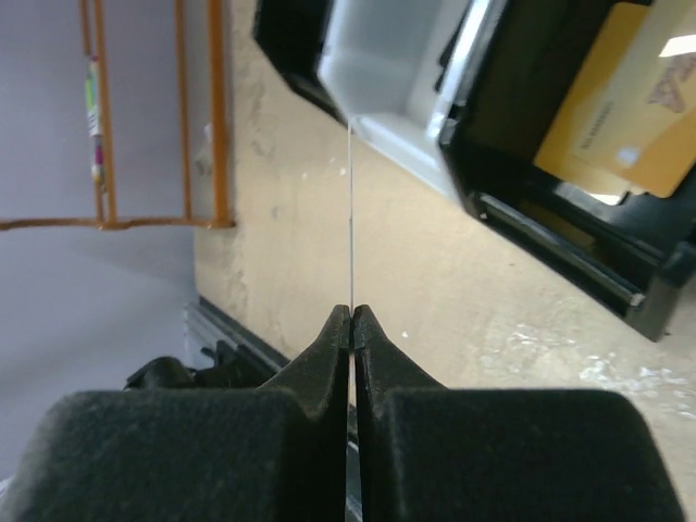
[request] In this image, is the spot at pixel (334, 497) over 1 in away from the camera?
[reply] yes
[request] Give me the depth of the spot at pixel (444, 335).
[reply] Close to 325 mm.
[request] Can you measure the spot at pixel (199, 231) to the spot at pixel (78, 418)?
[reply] Around 792 mm, point to point.
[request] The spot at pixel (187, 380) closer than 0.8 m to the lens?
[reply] yes
